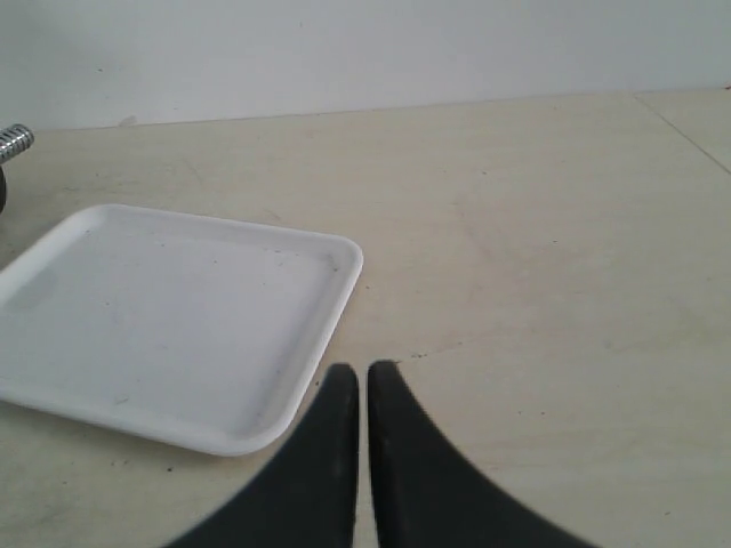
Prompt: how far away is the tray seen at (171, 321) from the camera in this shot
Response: The camera is 15.2 inches from the tray seen at (171, 321).

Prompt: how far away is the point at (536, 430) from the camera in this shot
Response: The camera is 12.1 inches from the point at (536, 430).

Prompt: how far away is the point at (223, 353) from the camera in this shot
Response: The camera is 14.2 inches from the point at (223, 353).

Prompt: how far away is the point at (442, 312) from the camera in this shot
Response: The camera is 15.1 inches from the point at (442, 312).

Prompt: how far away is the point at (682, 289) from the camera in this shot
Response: The camera is 15.5 inches from the point at (682, 289).

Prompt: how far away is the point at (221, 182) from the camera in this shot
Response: The camera is 21.4 inches from the point at (221, 182).

